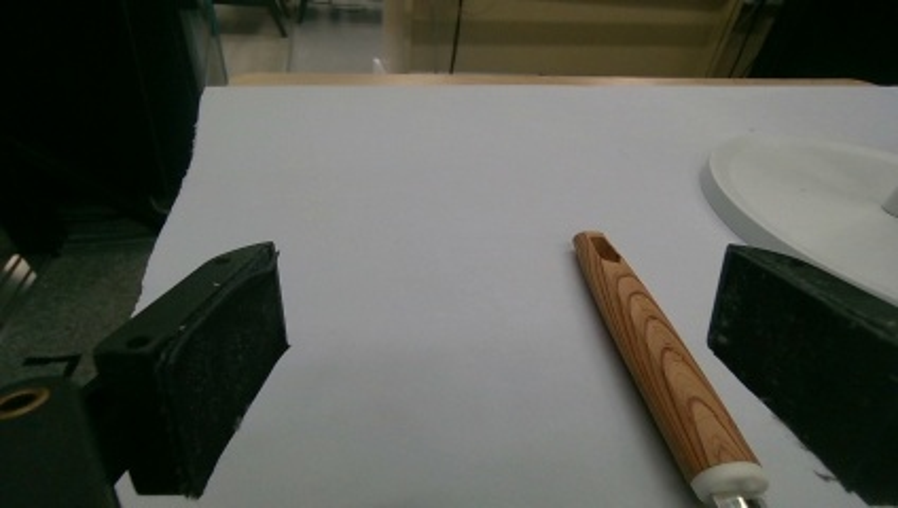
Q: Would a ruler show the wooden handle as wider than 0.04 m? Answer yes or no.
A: No
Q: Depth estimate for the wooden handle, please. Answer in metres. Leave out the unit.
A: 0.130
